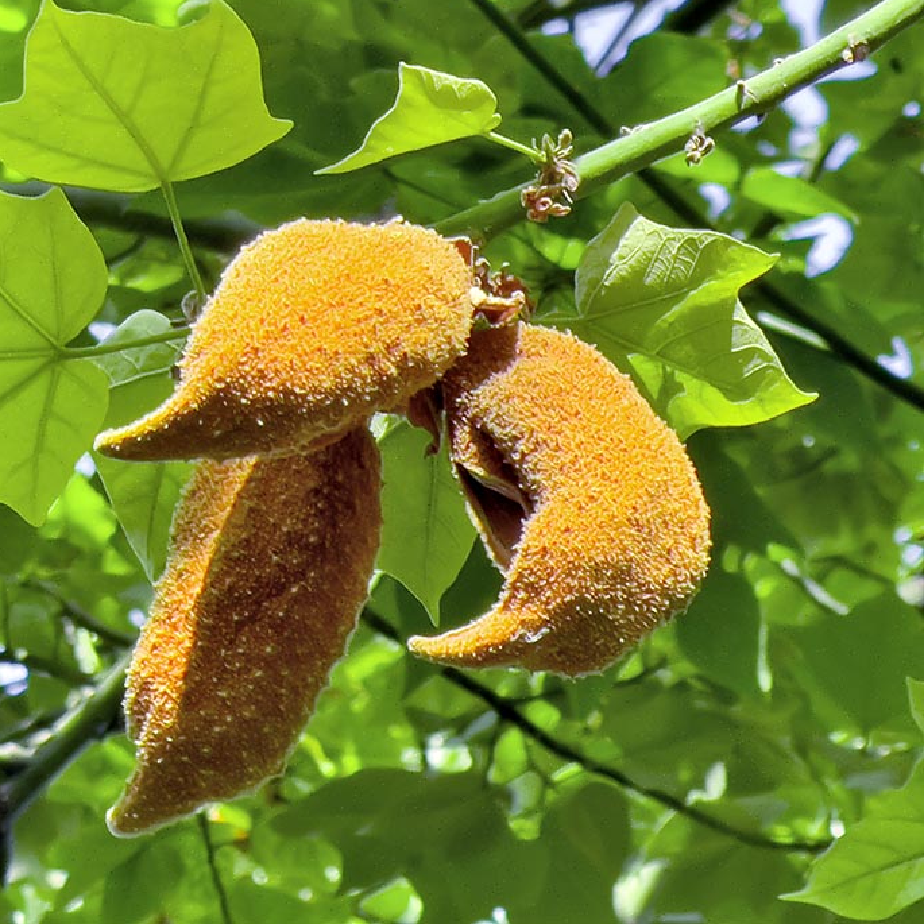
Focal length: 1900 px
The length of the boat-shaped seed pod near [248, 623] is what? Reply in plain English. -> 0.083 meters, roughly.
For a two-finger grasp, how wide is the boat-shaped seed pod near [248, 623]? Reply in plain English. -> Around 0.035 meters, I'd say.
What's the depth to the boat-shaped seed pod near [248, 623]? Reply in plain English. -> Approximately 0.342 meters.
